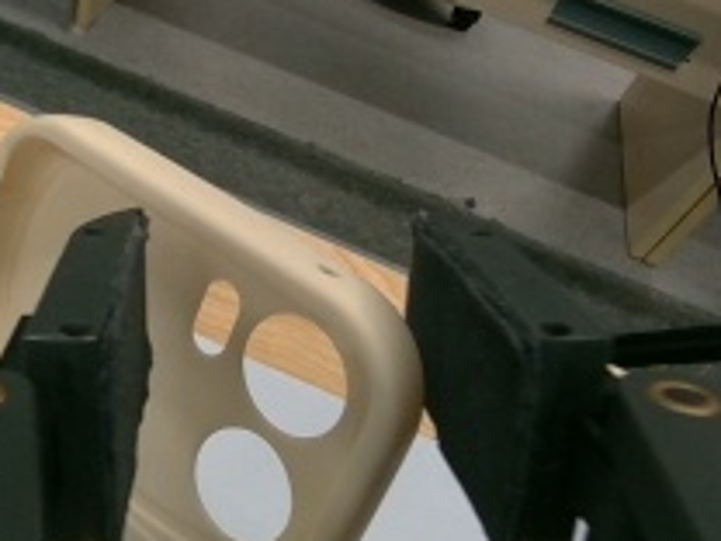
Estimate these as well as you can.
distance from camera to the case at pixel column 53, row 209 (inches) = 5.9
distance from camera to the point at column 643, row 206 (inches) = 62.2
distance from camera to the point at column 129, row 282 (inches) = 3.3
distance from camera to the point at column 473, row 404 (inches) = 3.5
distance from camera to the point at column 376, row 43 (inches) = 69.5
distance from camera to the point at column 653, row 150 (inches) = 64.4
